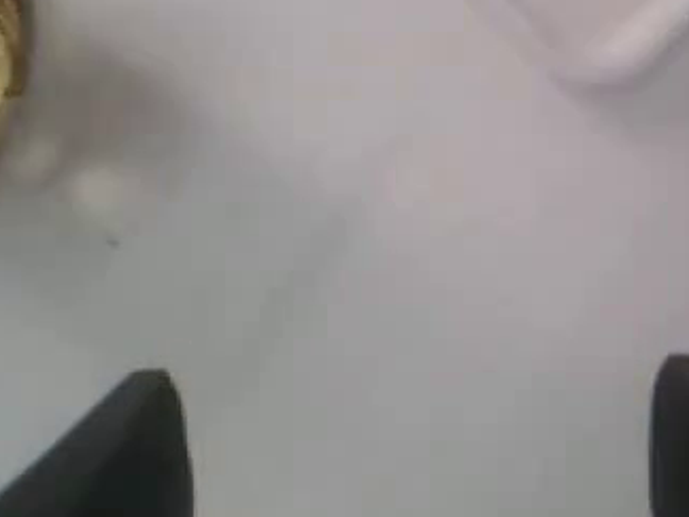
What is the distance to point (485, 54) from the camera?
0.34 metres

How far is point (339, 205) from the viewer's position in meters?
0.34

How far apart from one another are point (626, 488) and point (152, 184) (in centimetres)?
18.7

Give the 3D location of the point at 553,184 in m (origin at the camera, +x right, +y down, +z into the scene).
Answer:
(0.070, -0.025, 0.347)

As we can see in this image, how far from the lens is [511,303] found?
0.35 meters

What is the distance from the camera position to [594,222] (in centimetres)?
35.0

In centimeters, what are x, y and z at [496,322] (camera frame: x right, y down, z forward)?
(5.0, 2.1, 34.7)

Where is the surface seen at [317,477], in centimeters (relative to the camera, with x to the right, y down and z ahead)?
(-0.8, 6.9, 34.0)

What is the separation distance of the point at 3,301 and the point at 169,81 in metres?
0.08

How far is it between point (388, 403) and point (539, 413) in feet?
0.17

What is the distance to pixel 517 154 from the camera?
0.34 meters

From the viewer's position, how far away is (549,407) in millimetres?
352

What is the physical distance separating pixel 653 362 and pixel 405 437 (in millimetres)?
90

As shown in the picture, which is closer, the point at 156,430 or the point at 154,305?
the point at 156,430

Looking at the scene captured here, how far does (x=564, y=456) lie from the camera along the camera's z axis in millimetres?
354

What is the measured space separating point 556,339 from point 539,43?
0.10m

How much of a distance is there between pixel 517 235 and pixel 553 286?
0.070 ft

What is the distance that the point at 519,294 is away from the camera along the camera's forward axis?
34.8cm

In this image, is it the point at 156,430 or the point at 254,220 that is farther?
the point at 254,220

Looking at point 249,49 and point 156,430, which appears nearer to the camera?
point 156,430

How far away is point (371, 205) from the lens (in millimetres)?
337
